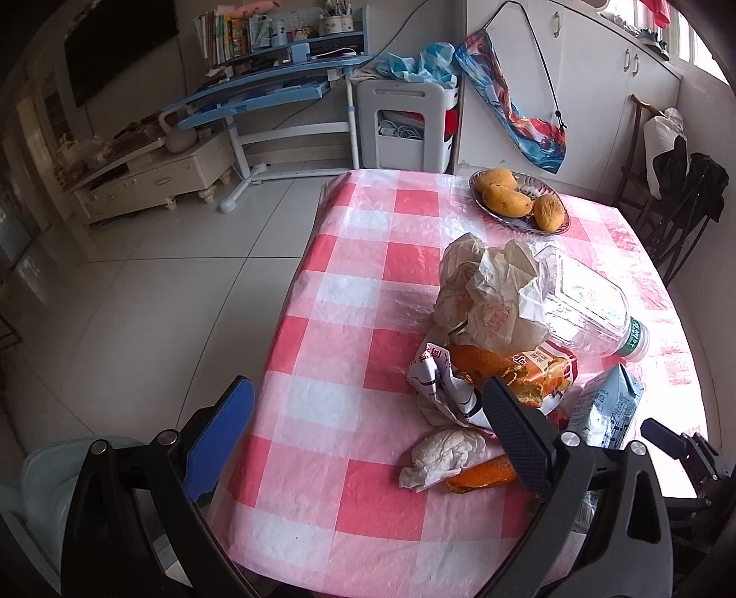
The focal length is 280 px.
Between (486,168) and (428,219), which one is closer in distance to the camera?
(428,219)

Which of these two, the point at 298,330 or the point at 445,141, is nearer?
the point at 298,330

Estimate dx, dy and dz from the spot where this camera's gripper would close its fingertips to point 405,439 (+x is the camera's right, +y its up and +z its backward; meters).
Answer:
(0.028, -0.063, -0.049)

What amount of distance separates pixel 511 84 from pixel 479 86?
14.3 centimetres

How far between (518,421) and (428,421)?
0.123 metres

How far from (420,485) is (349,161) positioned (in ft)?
4.713

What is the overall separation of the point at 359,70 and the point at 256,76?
1.395 feet

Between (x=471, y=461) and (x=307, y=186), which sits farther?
(x=307, y=186)

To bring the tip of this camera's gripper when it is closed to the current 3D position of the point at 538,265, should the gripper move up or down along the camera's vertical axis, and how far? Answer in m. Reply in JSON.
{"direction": "up", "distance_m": 0.058}

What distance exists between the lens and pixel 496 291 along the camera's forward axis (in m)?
0.179

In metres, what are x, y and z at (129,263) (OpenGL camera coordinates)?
(-1.168, 0.174, -1.027)

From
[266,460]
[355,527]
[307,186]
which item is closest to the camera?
[355,527]

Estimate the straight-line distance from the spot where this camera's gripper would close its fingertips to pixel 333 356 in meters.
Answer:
0.097

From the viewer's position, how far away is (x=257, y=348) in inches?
28.47

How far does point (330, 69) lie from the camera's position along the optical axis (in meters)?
0.671

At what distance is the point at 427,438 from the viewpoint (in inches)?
6.90

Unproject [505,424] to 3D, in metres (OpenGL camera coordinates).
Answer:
(0.048, -0.043, -0.082)

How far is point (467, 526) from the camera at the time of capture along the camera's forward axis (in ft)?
0.439

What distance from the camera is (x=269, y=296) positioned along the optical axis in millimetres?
837

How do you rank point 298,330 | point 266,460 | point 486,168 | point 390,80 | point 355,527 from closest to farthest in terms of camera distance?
point 355,527, point 266,460, point 298,330, point 390,80, point 486,168

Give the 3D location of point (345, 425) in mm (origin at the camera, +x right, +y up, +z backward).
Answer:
(-15, -90, -188)

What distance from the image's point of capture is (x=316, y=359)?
0.221m

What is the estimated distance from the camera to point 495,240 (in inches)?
11.79

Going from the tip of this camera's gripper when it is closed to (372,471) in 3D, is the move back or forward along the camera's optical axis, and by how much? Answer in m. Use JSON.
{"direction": "forward", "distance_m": 0.036}

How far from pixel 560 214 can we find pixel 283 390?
0.374 meters

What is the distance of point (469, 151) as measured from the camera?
1045mm

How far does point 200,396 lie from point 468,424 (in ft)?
2.362
